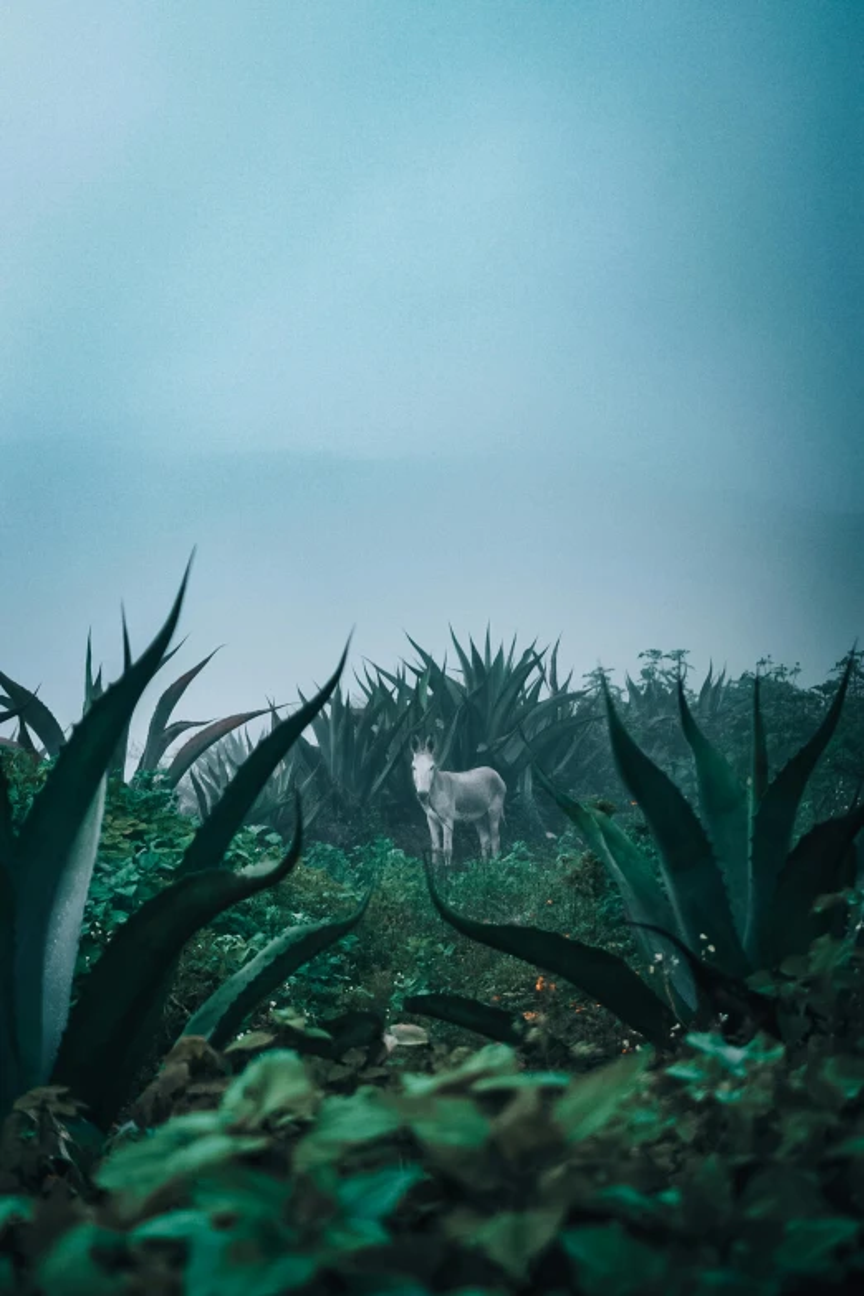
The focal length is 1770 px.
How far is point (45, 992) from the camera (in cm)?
474.0
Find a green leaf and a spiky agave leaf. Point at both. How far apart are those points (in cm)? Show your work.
Green leaf: at (65, 861), depth: about 479.8 cm
Spiky agave leaf: at (146, 979), depth: about 464.9 cm
Offset in the image plane: about 38.0 cm
Depth offset = 479.8 - 464.9 = 14.9 cm
Total distance = sqrt(offset in the image plane^2 + depth offset^2) = sqrt(38.0^2 + 14.9^2) = 40.8 cm
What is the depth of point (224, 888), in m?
4.43
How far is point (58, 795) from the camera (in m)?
4.79
